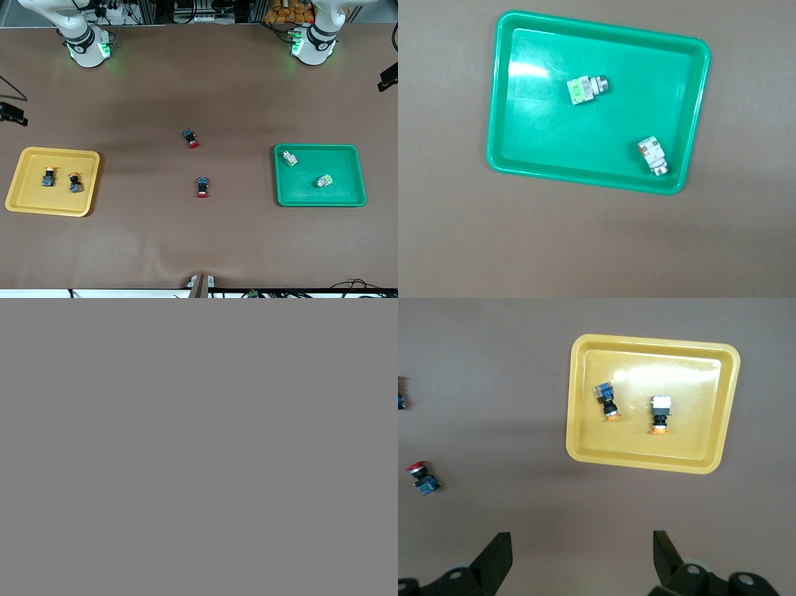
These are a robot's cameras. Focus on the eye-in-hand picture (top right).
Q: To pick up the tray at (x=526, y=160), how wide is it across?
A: 33.8 centimeters
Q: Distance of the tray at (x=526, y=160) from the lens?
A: 61.6 centimeters
